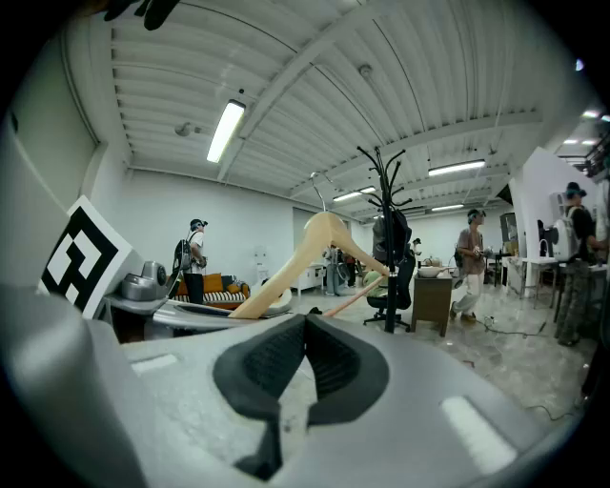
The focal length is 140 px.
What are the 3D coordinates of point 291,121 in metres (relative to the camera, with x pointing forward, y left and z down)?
(1.711, 0.216, -1.773)

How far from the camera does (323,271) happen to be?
4114mm

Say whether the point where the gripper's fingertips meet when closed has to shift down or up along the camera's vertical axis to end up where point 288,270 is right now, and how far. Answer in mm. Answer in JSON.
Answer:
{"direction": "up", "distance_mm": 24}

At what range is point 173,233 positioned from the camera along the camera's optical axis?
2318 millimetres

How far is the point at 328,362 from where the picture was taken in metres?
0.077

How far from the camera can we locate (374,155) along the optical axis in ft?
7.360

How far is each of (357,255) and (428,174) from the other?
436.1cm

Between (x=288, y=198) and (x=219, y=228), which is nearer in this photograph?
(x=219, y=228)

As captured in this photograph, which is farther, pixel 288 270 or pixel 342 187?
pixel 342 187

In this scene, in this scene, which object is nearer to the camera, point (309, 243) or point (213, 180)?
point (309, 243)

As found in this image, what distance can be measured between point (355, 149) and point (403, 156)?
105.9 cm

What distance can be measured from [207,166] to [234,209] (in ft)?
3.745

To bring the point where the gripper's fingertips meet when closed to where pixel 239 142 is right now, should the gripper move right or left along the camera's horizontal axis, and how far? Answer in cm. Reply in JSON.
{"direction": "left", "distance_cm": 97.3}

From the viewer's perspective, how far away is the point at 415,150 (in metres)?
2.073

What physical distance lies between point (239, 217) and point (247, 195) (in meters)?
0.618

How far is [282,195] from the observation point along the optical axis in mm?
3818

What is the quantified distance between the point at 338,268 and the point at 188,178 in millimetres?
4178

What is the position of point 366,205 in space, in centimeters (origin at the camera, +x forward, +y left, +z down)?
(472.0, -210.3, -134.5)

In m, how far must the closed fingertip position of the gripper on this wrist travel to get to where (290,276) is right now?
0.055

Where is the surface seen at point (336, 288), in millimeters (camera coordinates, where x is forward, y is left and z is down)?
(3650, -809, 1168)

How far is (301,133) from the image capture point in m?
1.971

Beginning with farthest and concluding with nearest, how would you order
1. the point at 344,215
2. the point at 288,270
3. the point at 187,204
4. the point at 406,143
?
1. the point at 344,215
2. the point at 187,204
3. the point at 406,143
4. the point at 288,270

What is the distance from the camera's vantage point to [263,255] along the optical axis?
11.099 ft

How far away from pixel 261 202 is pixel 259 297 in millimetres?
3832

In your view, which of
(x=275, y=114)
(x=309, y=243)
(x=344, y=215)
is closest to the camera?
(x=309, y=243)

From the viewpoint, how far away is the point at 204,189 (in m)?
2.736

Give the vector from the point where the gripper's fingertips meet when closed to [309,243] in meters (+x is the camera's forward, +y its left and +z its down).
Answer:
(0.074, -0.011, -0.054)
